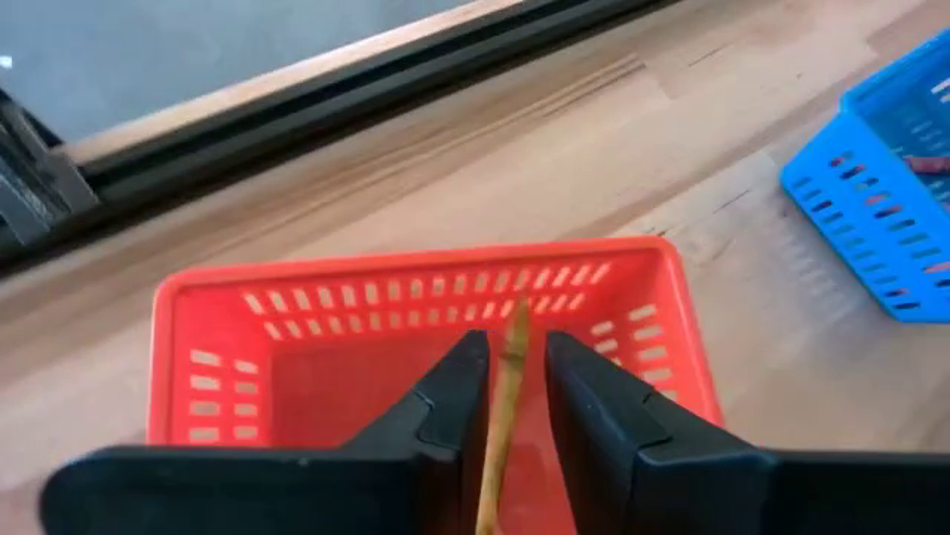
Input: Distance from the end of the fingers to the blue basket near (876, 207), please.
Output: 7.3 in, roughly.
Input: How far does the orange basket near (299, 342) lie from the point of view of this shot?
Output: That's 6.7 in.
Input: How far left/right must the TCP travel to sit in line with the orange basket near (299, 342)?
Output: Should be 2.9 in to the left.
